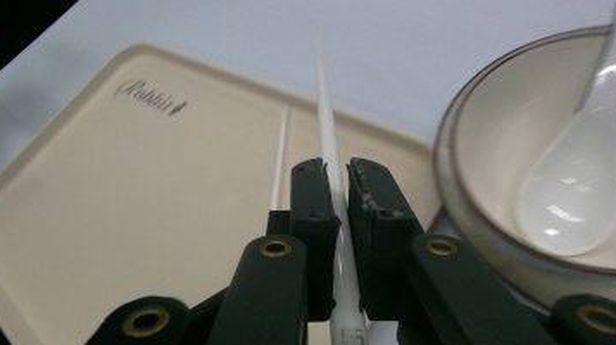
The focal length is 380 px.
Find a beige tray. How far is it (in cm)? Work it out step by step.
Pixel: (118, 218)
Edge pixels: (9, 335), (255, 83)
Span in the image = √((255 - 9)² + (335 - 83)²) = 352 px
Actual span ≈ 27.0 cm
Distance = focal length × actual span / span in the image = 380 × 27.0 / 352 = 29.1 cm
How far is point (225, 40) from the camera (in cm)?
37.9
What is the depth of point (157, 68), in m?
0.388
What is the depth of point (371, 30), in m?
0.319
